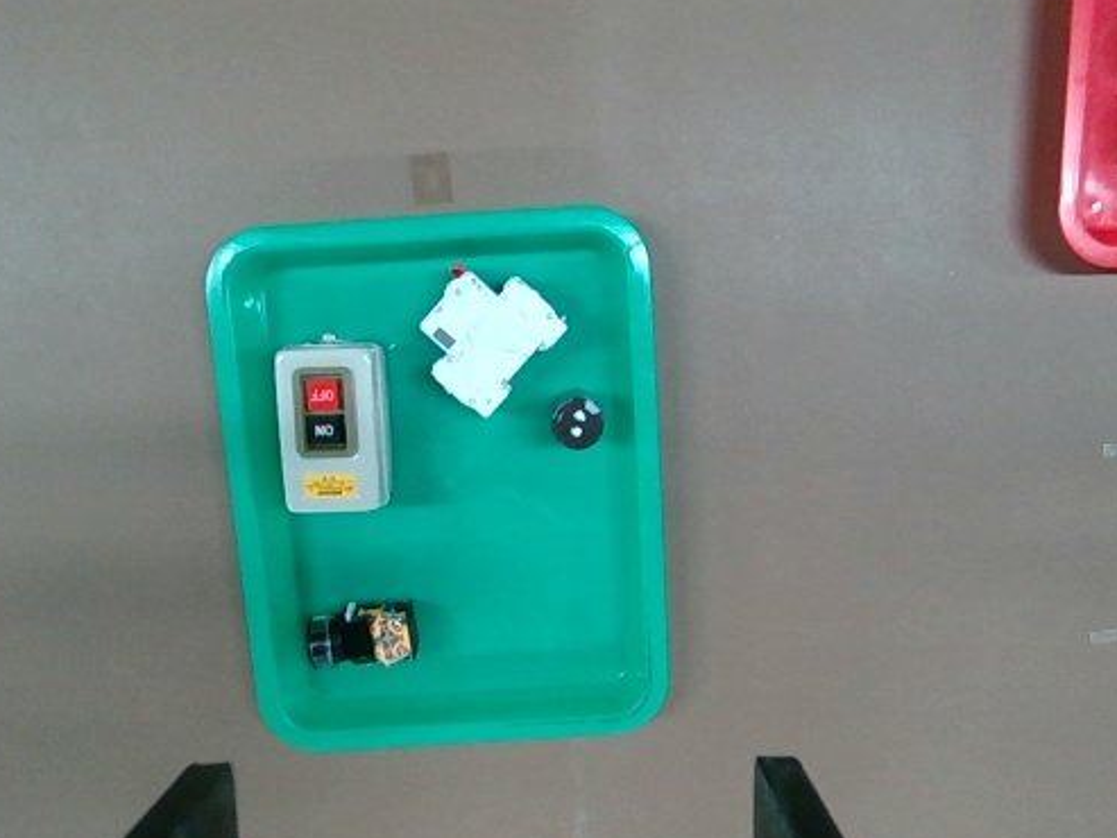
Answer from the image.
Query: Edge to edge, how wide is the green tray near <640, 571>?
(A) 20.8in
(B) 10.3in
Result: (B)
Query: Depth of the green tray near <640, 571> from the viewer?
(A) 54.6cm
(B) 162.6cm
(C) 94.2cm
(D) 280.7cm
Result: (A)
